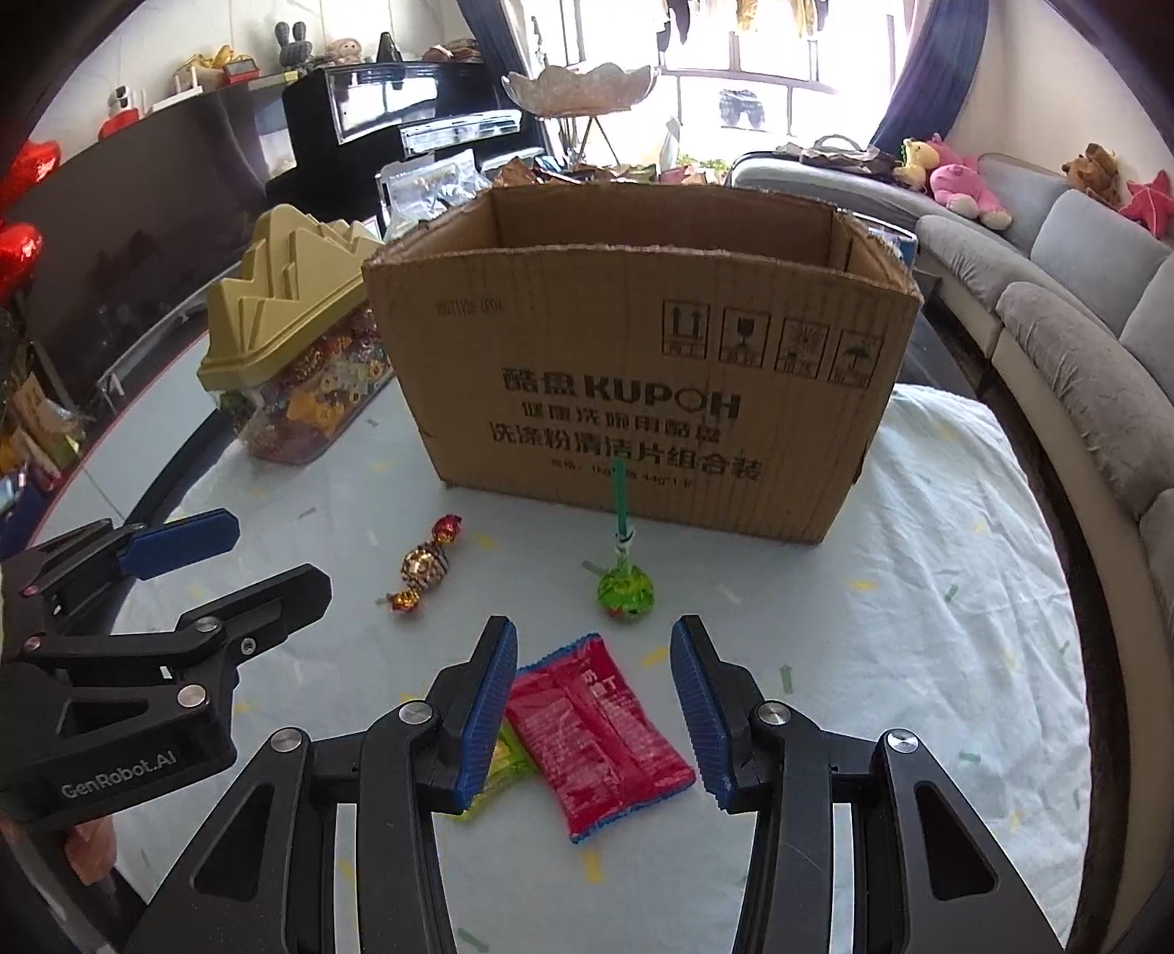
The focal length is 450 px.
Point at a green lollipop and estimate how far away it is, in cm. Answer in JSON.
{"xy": [625, 591], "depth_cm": 19.8}
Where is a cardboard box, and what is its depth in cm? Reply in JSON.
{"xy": [723, 339], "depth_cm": 15.0}
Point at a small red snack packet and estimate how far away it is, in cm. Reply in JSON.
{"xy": [572, 710], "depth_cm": 16.9}
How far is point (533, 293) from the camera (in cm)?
15.6
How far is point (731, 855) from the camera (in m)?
0.134
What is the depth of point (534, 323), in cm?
16.7
